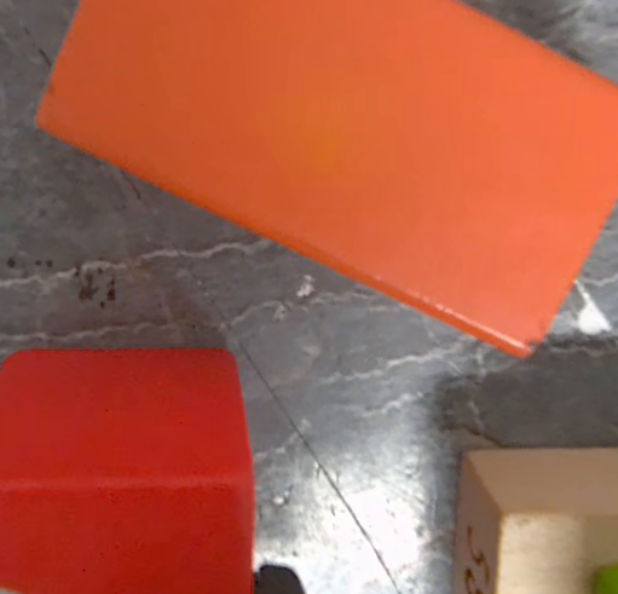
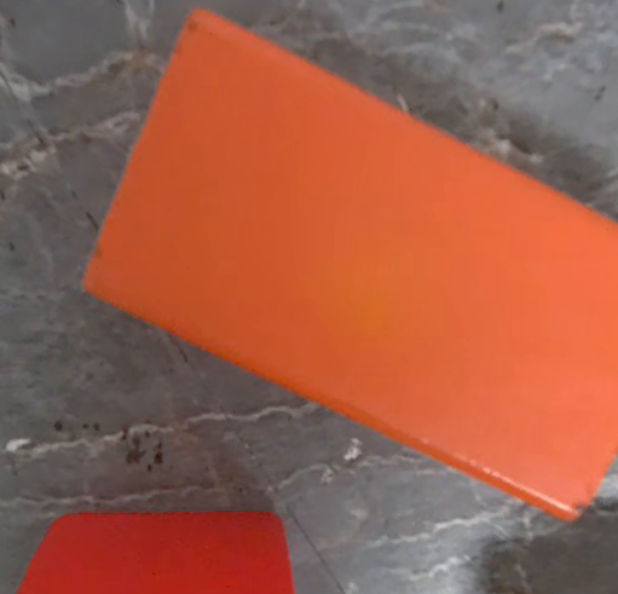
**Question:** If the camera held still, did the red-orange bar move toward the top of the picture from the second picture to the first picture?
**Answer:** Yes.

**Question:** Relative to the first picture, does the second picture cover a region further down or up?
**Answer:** Up.

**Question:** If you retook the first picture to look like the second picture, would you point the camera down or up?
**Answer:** Up.

